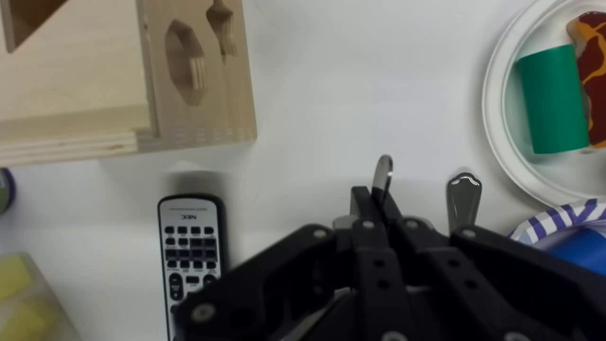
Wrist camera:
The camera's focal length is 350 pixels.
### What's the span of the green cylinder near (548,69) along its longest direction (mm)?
About 60 millimeters.

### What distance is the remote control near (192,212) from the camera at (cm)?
Somewhere near 25 centimeters.

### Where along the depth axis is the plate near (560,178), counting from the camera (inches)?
The depth is 9 inches.

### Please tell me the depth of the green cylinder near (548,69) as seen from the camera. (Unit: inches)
It's 8 inches away.

